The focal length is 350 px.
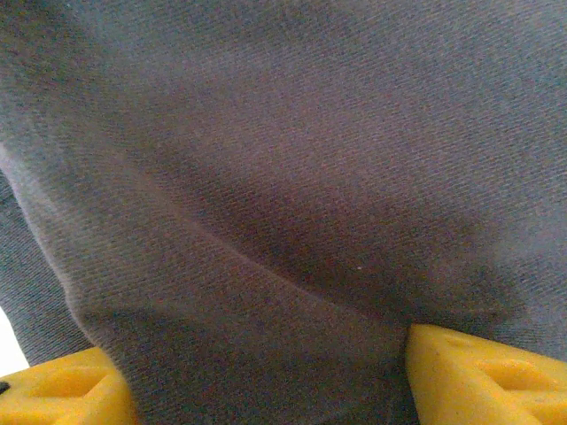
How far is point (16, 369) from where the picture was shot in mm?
92

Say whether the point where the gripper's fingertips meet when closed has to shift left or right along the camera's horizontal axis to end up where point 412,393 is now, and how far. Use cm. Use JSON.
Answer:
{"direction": "right", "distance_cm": 3.2}

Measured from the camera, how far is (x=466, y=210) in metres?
0.084

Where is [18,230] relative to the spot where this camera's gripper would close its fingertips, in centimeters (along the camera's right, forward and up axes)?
(-7.4, 0.2, 3.0)

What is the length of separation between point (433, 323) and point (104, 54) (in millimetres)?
109

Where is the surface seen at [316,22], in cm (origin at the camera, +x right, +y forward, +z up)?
(0.8, 8.5, 4.7)

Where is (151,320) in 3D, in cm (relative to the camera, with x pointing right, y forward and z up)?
(-2.9, 7.7, -2.3)

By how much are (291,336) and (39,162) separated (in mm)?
70

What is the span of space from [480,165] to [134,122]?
3.33 inches

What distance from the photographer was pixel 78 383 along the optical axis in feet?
0.231

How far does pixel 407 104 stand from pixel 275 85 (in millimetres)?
33

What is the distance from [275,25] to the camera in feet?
0.281

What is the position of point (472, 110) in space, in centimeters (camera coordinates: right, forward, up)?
(4.6, 8.5, 2.6)

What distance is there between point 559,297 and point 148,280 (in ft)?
0.322

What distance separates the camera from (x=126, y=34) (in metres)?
0.086

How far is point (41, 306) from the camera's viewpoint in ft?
0.305

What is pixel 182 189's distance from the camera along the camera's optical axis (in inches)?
3.30

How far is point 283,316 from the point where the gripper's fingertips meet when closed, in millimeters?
14

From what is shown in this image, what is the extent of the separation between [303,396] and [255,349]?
1.8 cm

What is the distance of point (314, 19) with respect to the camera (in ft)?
0.278

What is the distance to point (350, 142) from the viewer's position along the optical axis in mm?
85
